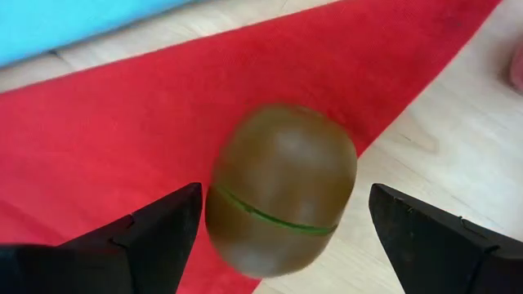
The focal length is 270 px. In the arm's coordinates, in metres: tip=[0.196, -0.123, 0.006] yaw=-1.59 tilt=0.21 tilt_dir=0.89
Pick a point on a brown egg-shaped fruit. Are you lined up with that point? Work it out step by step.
Brown egg-shaped fruit: at (281, 189)
Where the gripper would land: (288, 196)
Gap right in the image ≈ 0.000 m
Gap up in the image ≈ 0.012 m
Image right, in the arm's axes = (cos(yaw), sin(yaw)) = (cos(-1.59), sin(-1.59)) = (-0.019, -1.000)
Image up, in the arm's axes = (-sin(yaw), cos(yaw)) = (1.000, -0.019)
Move = gap right · image right + gap up · image up = 0.000 · (-0.019, -1.000) + 0.012 · (1.000, -0.019) = (0.012, 0.000) m
New position = tip + move = (0.196, -0.123) + (0.012, 0.000) = (0.208, -0.123) m
Length of the move = √(0.012² + 0.000²) = 0.012 m
Lined up (within 0.02 m)? 0.012 < 0.02, so yes
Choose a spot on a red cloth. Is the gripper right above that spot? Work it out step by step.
Red cloth: at (122, 140)
Where the gripper would land: (288, 196)
Gap right in the image ≈ -0.079 m
Gap up in the image ≈ 0.019 m
Image right, in the arm's axes = (cos(yaw), sin(yaw)) = (cos(-1.59), sin(-1.59)) = (-0.019, -1.000)
Image up, in the arm's axes = (-sin(yaw), cos(yaw)) = (1.000, -0.019)
Move = gap right · image right + gap up · image up = -0.079 · (-0.019, -1.000) + 0.019 · (1.000, -0.019) = (0.021, 0.079) m
New position = tip + move = (0.196, -0.123) + (0.021, 0.079) = (0.217, -0.044) m
Length of the move = √(0.021² + 0.079²) = 0.082 m
Lined up (within 0.02 m)? 0.082 ≥ 0.02, so no
